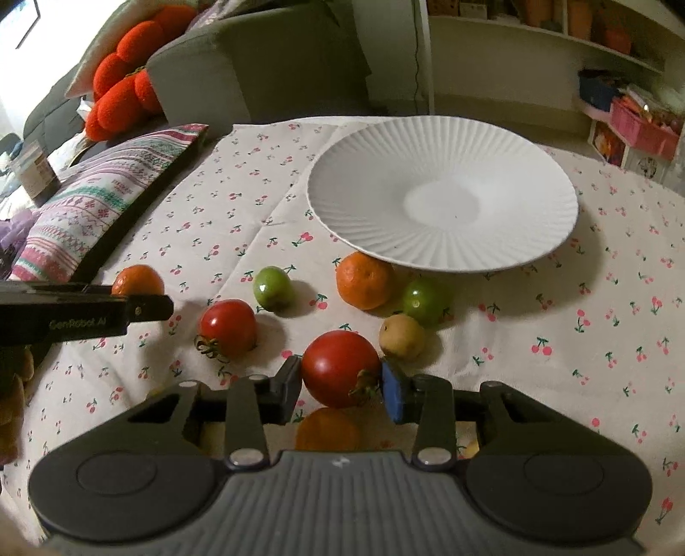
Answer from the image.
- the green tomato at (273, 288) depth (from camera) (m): 0.205
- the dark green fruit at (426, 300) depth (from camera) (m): 0.178
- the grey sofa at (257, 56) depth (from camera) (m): 0.399
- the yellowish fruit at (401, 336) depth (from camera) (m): 0.167
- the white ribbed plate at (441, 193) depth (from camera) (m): 0.257
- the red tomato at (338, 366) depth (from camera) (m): 0.128
